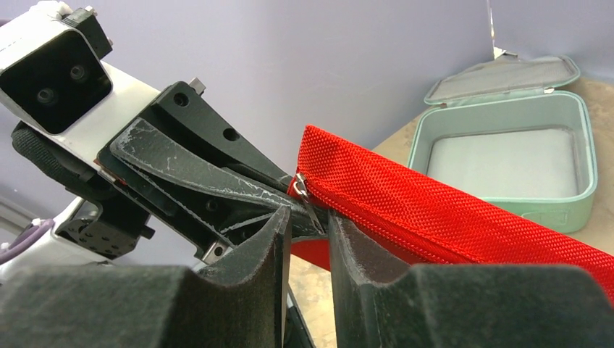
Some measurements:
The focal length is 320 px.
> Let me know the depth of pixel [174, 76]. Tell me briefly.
From the lens, pixel [174, 76] is about 550 millimeters away.
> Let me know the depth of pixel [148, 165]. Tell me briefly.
From the lens, pixel [148, 165] is about 157 millimeters away.
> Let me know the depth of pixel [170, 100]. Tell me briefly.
From the lens, pixel [170, 100] is about 169 millimeters away.
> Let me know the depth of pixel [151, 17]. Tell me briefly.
From the lens, pixel [151, 17] is about 496 millimeters away.
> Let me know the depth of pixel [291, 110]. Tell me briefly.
From the lens, pixel [291, 110] is about 667 millimeters away.
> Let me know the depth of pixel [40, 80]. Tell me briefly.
From the lens, pixel [40, 80] is about 140 millimeters away.
